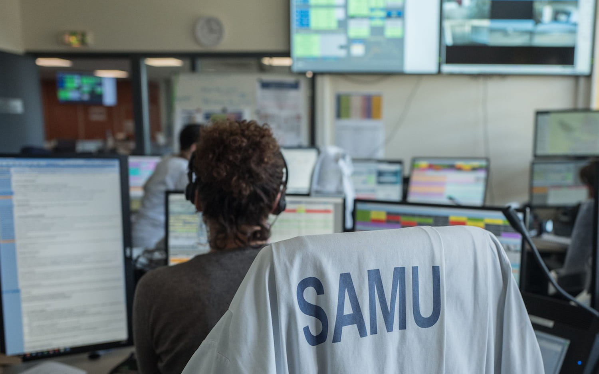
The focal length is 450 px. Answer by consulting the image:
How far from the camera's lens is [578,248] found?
2055 mm

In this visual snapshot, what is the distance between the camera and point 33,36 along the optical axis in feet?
12.9

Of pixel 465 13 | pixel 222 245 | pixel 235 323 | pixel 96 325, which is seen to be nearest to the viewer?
pixel 235 323

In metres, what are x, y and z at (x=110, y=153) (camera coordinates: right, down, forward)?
(-0.55, -0.10, 1.29)

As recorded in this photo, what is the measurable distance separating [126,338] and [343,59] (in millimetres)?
3086

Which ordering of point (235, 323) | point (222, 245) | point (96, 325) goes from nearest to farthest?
1. point (235, 323)
2. point (222, 245)
3. point (96, 325)

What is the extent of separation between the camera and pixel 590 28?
12.2ft

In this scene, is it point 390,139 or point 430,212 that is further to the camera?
point 390,139

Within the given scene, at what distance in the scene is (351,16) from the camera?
3.73 meters

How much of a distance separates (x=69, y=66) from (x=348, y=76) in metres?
7.18

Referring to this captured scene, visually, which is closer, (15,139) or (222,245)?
(222,245)

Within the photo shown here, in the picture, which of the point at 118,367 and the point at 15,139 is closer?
the point at 118,367

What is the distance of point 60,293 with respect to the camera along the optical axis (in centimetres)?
121

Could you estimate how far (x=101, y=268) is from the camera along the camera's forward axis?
124 centimetres

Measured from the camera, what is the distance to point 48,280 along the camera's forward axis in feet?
3.95

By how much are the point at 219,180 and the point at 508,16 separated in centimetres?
353

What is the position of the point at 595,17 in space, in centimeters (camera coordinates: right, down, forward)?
(244, -140, 369)

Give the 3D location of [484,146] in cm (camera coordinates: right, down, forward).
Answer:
(166, -37, 402)

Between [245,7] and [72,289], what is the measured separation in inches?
126

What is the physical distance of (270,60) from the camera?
411 centimetres

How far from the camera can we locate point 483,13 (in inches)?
144

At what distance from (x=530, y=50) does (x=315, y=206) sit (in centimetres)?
314

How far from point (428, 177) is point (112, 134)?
31.9ft
